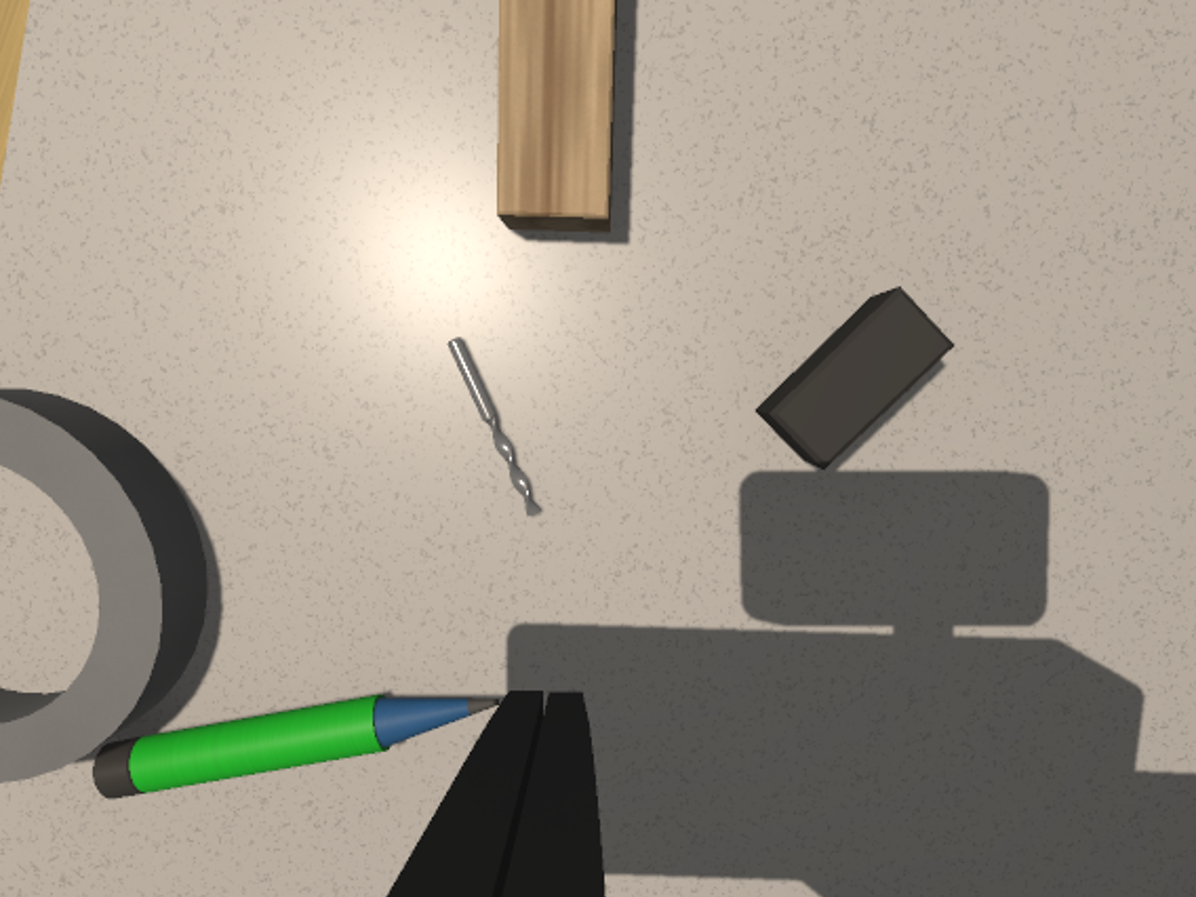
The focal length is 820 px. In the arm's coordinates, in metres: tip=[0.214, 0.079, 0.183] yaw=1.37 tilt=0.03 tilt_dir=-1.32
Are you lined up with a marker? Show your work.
Marker: at (270, 742)
Spot straight below the gripper: (580, 581)
Error right in the image ≈ -0.088 m
Error up in the image ≈ -0.046 m
Image right, in the arm's axes = (cos(yaw), sin(yaw)) = (cos(1.37), sin(1.37)) = (0.199, 0.980)
Image up, in the arm's axes = (-sin(yaw), cos(yaw)) = (-0.980, 0.199)
Move = error right × image right + error up × image up = -0.088 × (0.199, 0.980) + (-0.046) × (-0.980, 0.199) = (0.028, -0.095) m
New position = tip + move = (0.214, 0.079) + (0.028, -0.095) = (0.242, -0.016) m
Length of the move = √(0.028² + (-0.095)²) = 0.099 m
Lined up (within 0.02 m)? 0.099 ≥ 0.02, so no
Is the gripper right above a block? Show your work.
Block: at (853, 377)
Spot straight below the gripper: (580, 581)
Error right in the image ≈ 0.070 m
Error up in the image ≈ 0.062 m
Image right, in the arm's axes = (cos(yaw), sin(yaw)) = (cos(1.37), sin(1.37)) = (0.199, 0.980)
Image up, in the arm's axes = (-sin(yaw), cos(yaw)) = (-0.980, 0.199)
Move = error right × image right + error up × image up = 0.070 × (0.199, 0.980) + 0.062 × (-0.980, 0.199) = (-0.047, 0.081) m
New position = tip + move = (0.214, 0.079) + (-0.047, 0.081) = (0.167, 0.160) m
Length of the move = √((-0.047)² + 0.081²) = 0.094 m
Lined up (within 0.02 m)? 0.094 ≥ 0.02, so no
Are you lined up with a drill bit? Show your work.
Drill bit: at (491, 420)
Spot straight below the gripper: (580, 581)
Error right in the image ≈ -0.026 m
Error up in the image ≈ 0.048 m
Image right, in the arm's axes = (cos(yaw), sin(yaw)) = (cos(1.37), sin(1.37)) = (0.199, 0.980)
Image up, in the arm's axes = (-sin(yaw), cos(yaw)) = (-0.980, 0.199)
Move = error right × image right + error up × image up = -0.026 × (0.199, 0.980) + 0.048 × (-0.980, 0.199) = (-0.052, -0.016) m
New position = tip + move = (0.214, 0.079) + (-0.052, -0.016) = (0.162, 0.063) m
Length of the move = √((-0.052)² + (-0.016)²) = 0.054 m
Lined up (within 0.02 m)? 0.054 ≥ 0.02, so no
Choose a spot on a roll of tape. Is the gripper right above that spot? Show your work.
Roll of tape: at (131, 571)
Spot straight below the gripper: (580, 581)
Error right in the image ≈ -0.119 m
Error up in the image ≈ 0.005 m
Image right, in the arm's axes = (cos(yaw), sin(yaw)) = (cos(1.37), sin(1.37)) = (0.199, 0.980)
Image up, in the arm's axes = (-sin(yaw), cos(yaw)) = (-0.980, 0.199)
Move = error right × image right + error up × image up = -0.119 × (0.199, 0.980) + 0.005 × (-0.980, 0.199) = (-0.029, -0.116) m
New position = tip + move = (0.214, 0.079) + (-0.029, -0.116) = (0.185, -0.037) m
Length of the move = √((-0.029)² + (-0.116)²) = 0.120 m
Lined up (within 0.02 m)? 0.120 ≥ 0.02, so no
